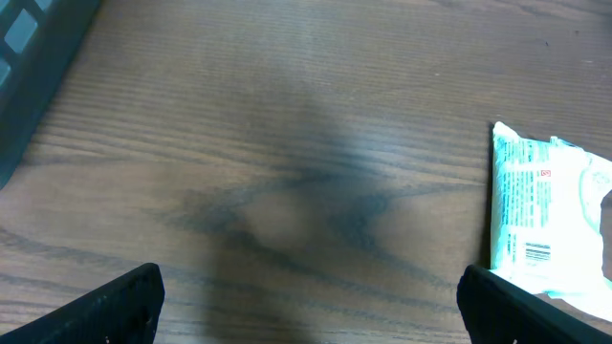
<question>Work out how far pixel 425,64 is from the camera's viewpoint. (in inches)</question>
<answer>10.4 in</answer>
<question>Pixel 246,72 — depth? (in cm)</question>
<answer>25.0 cm</answer>
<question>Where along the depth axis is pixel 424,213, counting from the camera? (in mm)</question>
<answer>212 mm</answer>
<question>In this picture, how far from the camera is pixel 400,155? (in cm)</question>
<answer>22.9 cm</answer>
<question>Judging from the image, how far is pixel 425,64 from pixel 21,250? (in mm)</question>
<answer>319 mm</answer>
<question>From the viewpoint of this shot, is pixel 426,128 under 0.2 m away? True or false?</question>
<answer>false</answer>
